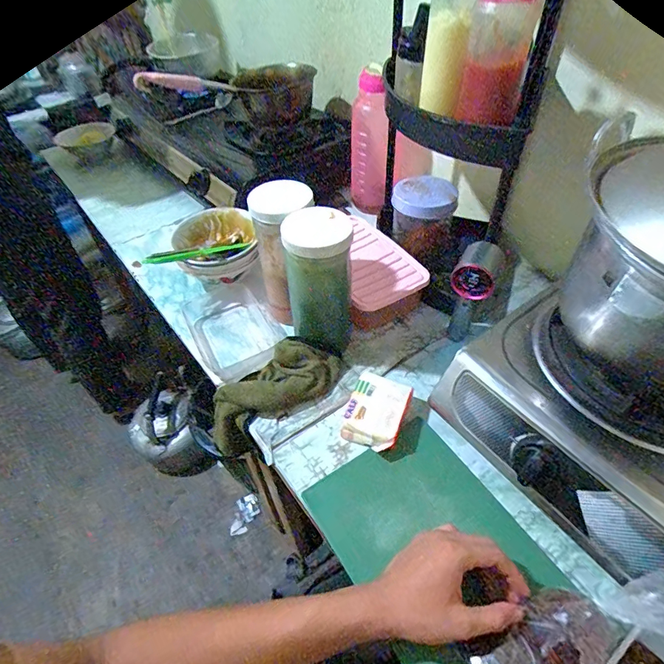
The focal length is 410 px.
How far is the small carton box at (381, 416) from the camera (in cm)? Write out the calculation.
Endpoints: (386, 378), (361, 445)
Physical span ≈ 9.5 cm
Span in the image = sqrt((386 - 361)^2 + (445 - 378)^2) = 72 px
Depth = focal length * physical span / span in the image = 410 * 9.5 / 72 = 54.1 cm
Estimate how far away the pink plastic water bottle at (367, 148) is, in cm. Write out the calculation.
Endpoints: (371, 63), (367, 214)
Physical span ≈ 30.7 cm
Span in the image = sqrt((371 - 367)^2 + (214 - 63)^2) = 151 px
Depth = focal length * physical span / span in the image = 410 * 30.7 / 151 = 83.4 cm
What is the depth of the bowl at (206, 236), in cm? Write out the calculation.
Endpoints: (142, 261), (257, 252)
Physical span ≈ 20.8 cm
Span in the image = sqrt((257 - 142)^2 + (261 - 252)^2) = 115 px
Depth = focal length * physical span / span in the image = 410 * 20.8 / 115 = 74.2 cm
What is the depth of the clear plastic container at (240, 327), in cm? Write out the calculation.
Endpoints: (191, 291), (236, 381)
Physical span ≈ 16.3 cm
Span in the image = sqrt((236 - 191)^2 + (381 - 291)^2) = 101 px
Depth = focal length * physical span / span in the image = 410 * 16.3 / 101 = 66.2 cm
